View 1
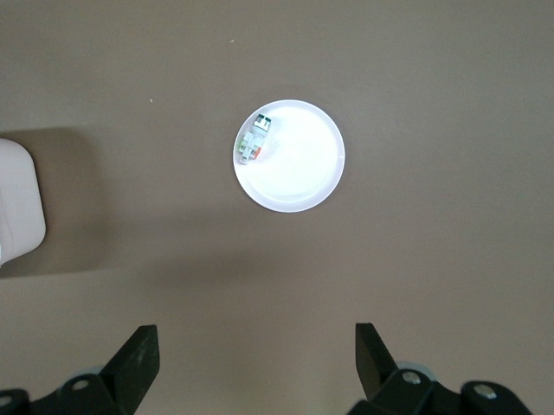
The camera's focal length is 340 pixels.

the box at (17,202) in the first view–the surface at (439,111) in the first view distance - 69.5 cm.
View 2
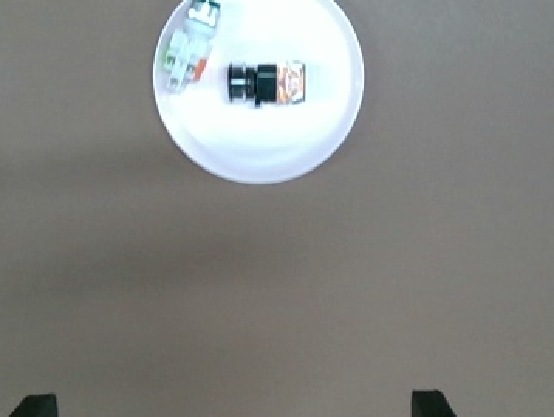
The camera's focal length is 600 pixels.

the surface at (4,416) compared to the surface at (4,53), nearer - The surface at (4,53).
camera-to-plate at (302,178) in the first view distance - 57.4 cm.
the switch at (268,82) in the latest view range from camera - 51.9 cm.
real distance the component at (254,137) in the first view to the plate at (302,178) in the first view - 10.7 cm.
